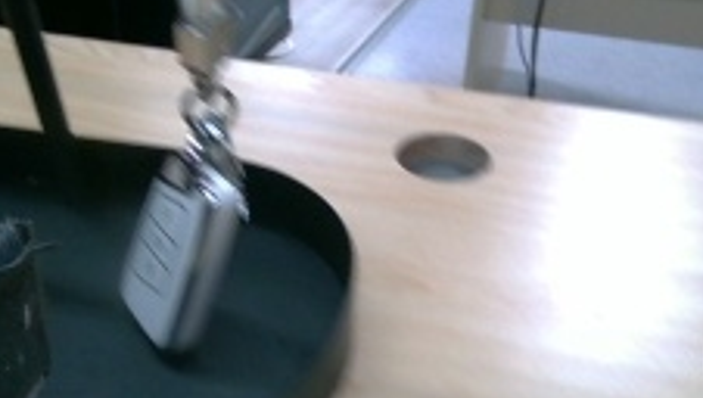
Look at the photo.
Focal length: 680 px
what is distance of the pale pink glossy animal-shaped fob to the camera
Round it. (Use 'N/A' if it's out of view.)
N/A

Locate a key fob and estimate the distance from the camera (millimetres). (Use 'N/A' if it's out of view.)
[185, 244], 212 millimeters

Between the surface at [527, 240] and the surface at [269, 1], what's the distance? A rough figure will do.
~2014 millimeters

